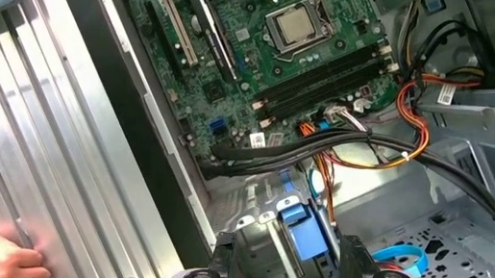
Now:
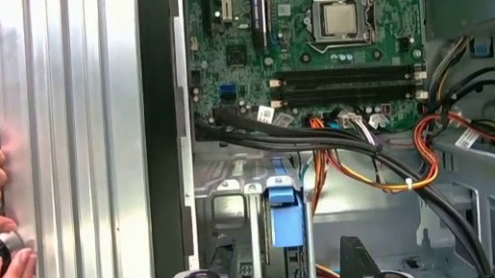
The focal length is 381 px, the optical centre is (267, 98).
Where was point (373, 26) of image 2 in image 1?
[328, 20]
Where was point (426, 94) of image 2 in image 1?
[396, 65]
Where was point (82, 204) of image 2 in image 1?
[123, 268]
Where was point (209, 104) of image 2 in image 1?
[205, 144]
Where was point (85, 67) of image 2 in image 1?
[82, 148]
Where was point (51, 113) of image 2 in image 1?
[68, 202]
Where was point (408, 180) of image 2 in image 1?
[404, 153]
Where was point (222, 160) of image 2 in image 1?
[235, 189]
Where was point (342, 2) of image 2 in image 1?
[292, 9]
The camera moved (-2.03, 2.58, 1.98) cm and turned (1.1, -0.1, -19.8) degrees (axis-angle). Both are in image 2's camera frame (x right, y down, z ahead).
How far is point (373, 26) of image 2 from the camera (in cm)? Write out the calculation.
Same point in image 1: (328, 20)
Lens distortion: small
Corrected for the turn = (328, 20) rotated by (-1.1, 0.1, 19.8) degrees = (350, 53)
Parallax in y = 53 - 26 = 27 px
Pixels from centre = 53 - 98 = -45 px
Depth = (focal length · move down - pixels from centre · move ahead) / parallax = (381 · 2.58 - (-45) · 1.98) / 27 = (982.98 - (-89.1)) / 27 = 1072.08 / 27 = 39.7 cm
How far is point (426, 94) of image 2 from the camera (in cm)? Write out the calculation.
Same point in image 1: (396, 65)
Lens distortion: small
Corrected for the turn = (396, 65) rotated by (-1.1, 0.1, 19.8) degrees = (399, 118)
Parallax in x = 399 - 426 = -27 px
Pixels from centre = 399 - 267 = 132 px
Depth = (focal length · move right - pixels from centre · move ahead) / parallax = (381 · (-2.03) - 132 · 1.98) / (-27) = (-773.43 - 261.36) / (-27) = -1034.79 / (-27) = 38.3 cm
